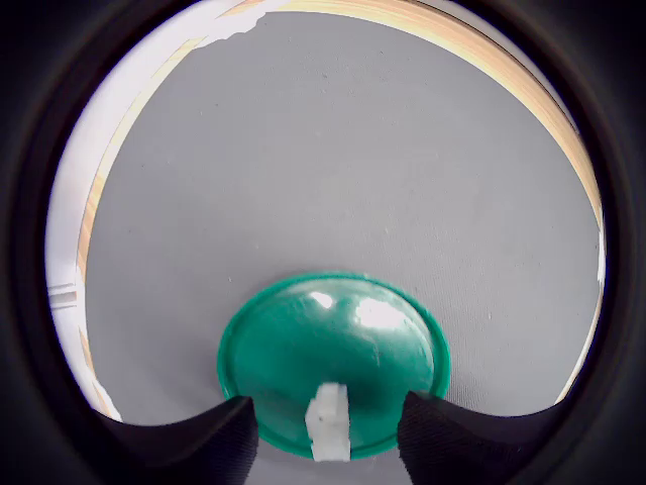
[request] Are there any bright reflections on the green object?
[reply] Yes, bright white glare spots
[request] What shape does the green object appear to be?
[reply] Oval
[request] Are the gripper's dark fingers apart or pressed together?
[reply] The dark fingers are apart, with a gap between them.
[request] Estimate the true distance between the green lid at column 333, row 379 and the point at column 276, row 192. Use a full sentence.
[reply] The actual distance between the green lid at column 333, row 379 and the point at column 276, row 192 is close to 6.8cm.
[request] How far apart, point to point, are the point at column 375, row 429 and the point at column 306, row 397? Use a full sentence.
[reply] A straight line from the point at column 375, row 429 to the point at column 306, row 397 would be 3.3cm long.
